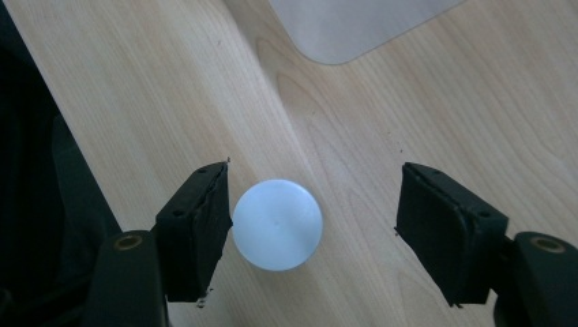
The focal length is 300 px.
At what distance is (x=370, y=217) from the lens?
186mm

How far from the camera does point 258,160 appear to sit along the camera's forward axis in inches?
7.43

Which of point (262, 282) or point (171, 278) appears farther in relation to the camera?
point (262, 282)

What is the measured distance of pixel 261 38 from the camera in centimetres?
19.9

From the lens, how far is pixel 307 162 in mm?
189

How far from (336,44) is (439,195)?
15.1cm

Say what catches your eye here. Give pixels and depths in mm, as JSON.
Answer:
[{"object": "round white cap", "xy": [276, 224], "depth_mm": 143}, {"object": "box", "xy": [355, 26], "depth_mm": 202}]

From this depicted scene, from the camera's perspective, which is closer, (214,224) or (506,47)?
(214,224)

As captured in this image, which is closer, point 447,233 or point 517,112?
point 447,233

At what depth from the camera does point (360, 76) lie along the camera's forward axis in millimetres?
198

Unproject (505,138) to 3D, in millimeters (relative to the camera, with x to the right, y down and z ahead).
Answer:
(144, -17, 195)

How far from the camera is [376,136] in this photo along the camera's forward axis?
193 mm

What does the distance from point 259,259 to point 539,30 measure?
0.243 m

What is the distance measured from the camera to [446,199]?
7.6cm

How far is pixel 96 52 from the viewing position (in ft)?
0.638

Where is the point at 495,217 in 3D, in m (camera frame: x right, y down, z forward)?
(0.046, 0.012, 0.066)

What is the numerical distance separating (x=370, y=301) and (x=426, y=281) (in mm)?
37

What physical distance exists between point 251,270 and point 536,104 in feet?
0.716
